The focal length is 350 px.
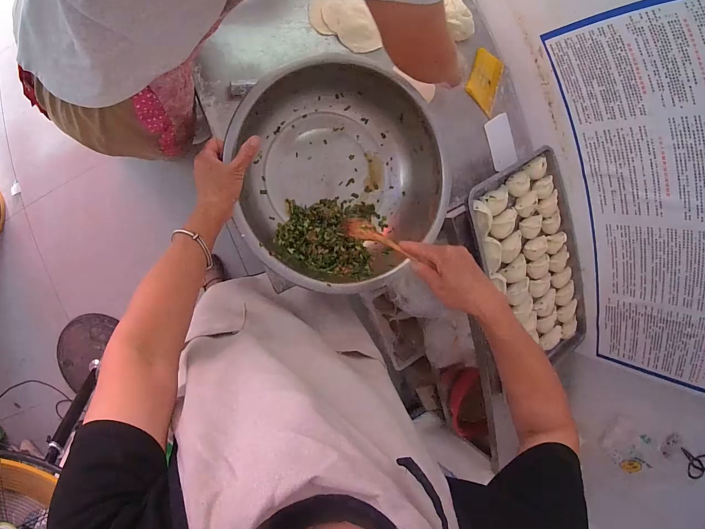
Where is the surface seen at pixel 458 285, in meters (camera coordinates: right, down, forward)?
(0.132, 0.027, 0.414)

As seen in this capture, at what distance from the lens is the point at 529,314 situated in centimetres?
80.8

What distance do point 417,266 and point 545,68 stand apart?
67.4 centimetres

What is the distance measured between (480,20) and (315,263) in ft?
2.576

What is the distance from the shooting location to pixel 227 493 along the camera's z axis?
0.178 metres

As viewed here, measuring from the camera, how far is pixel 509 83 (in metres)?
0.787

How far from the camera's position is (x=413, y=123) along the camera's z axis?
599 millimetres

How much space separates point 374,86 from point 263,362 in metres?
0.516

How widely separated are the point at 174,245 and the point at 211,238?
2.19 inches

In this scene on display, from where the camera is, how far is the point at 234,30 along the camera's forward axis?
50.3 cm

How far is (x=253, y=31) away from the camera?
1.709 ft

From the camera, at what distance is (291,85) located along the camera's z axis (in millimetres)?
534

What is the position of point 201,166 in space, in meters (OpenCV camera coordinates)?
(-0.196, -0.128, 0.407)

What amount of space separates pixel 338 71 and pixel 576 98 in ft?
1.954

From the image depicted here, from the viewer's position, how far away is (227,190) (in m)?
0.421

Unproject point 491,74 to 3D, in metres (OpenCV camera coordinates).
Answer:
(0.369, -0.480, 0.740)

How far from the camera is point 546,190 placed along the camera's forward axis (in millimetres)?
783
